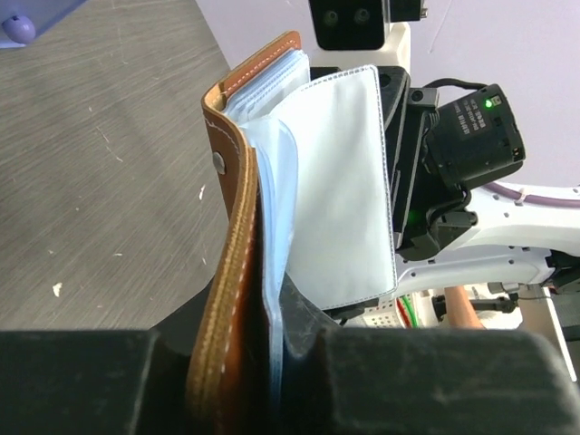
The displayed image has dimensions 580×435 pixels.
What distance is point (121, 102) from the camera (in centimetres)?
38.7

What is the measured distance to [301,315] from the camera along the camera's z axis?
89 mm

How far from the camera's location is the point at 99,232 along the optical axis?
0.312 metres

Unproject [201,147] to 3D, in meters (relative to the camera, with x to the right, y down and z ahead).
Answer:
(-0.116, -0.092, 0.506)

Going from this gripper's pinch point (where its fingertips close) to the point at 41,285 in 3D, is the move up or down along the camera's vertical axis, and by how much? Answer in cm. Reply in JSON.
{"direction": "down", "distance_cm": 2.8}

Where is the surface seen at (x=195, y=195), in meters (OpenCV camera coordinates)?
(-0.113, -0.026, 0.458)

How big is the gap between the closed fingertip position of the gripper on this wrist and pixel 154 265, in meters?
0.241

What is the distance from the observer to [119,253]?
0.326 metres

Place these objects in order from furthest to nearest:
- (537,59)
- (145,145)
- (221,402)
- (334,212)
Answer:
(537,59), (145,145), (334,212), (221,402)

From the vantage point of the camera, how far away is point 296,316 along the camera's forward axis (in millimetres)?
88

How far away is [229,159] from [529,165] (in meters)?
0.750

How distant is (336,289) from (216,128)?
71mm

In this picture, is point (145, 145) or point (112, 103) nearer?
point (112, 103)

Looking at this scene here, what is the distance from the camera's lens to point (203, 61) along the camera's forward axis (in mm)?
587

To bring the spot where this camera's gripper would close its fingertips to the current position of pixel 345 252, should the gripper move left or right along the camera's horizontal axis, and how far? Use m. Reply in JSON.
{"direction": "right", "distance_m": 0.035}

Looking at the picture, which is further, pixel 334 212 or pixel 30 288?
pixel 30 288

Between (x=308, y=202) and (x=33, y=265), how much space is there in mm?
216

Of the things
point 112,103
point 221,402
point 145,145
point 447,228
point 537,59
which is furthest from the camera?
point 537,59

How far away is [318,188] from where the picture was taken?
0.142m

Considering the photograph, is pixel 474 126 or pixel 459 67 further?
pixel 459 67

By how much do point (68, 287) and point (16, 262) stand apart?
0.134 feet

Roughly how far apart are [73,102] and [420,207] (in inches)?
12.02

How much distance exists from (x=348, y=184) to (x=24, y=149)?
25.6 centimetres

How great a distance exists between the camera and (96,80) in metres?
0.362

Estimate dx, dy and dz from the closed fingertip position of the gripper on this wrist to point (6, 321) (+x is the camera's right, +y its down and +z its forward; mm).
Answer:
(-160, 46, 78)

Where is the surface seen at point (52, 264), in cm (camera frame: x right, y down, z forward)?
(-17.1, 3.3, 26.6)

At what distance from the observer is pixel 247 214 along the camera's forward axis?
3.40 inches
